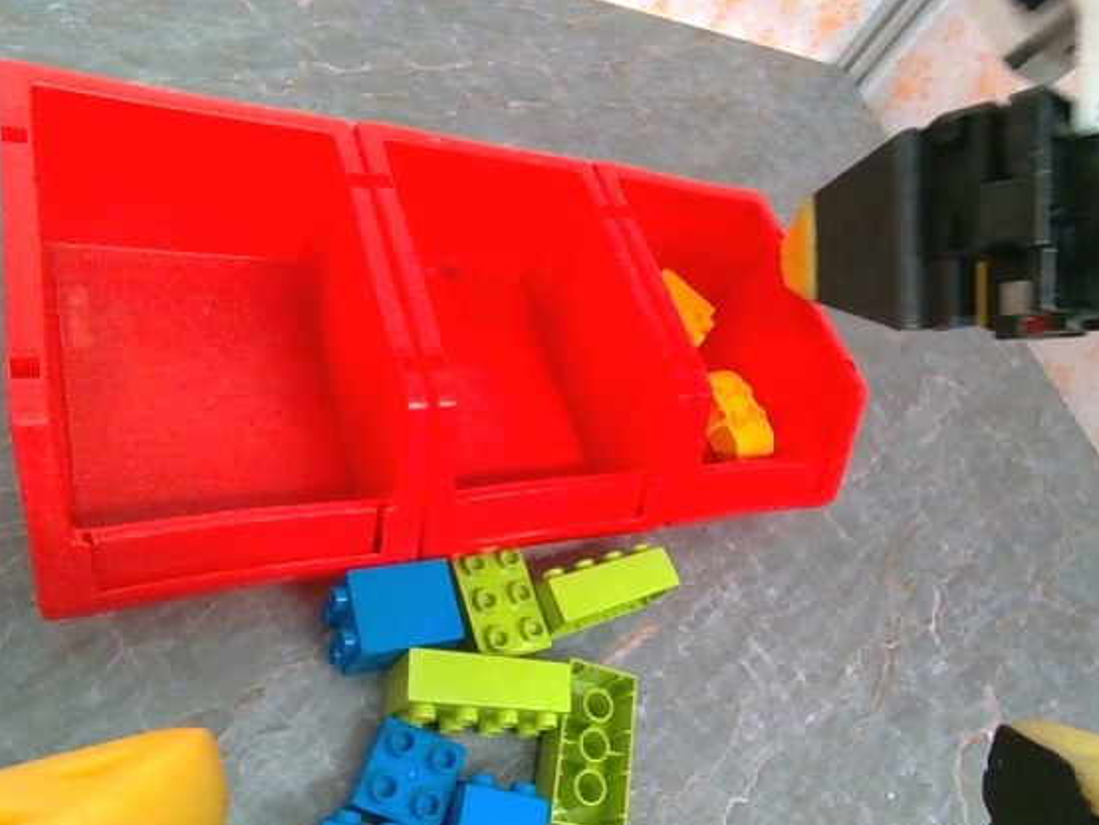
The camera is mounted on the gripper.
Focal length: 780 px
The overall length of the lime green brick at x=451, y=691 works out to 6.9 cm.
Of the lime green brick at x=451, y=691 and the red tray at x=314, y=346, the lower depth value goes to the lime green brick.
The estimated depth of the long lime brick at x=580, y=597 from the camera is 32.2 cm.
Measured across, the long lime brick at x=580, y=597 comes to 2.4 cm.
